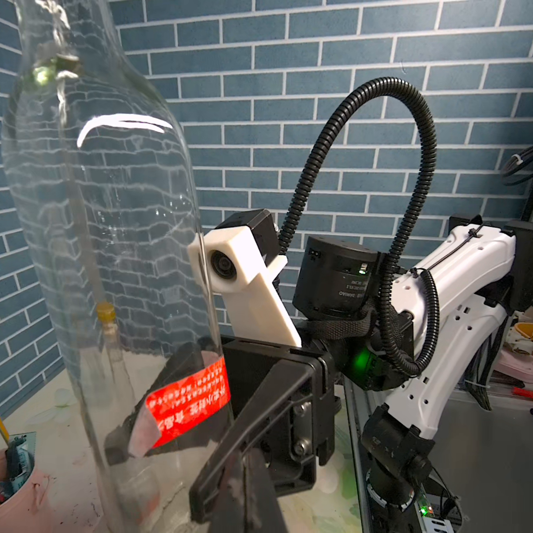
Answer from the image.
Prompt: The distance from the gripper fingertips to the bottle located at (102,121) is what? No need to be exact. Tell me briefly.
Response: Around 10 centimetres, I'd say.

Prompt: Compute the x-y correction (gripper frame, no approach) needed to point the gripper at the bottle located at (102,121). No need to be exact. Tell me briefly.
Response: You'd move 4 centimetres to the left and 9 centimetres up.

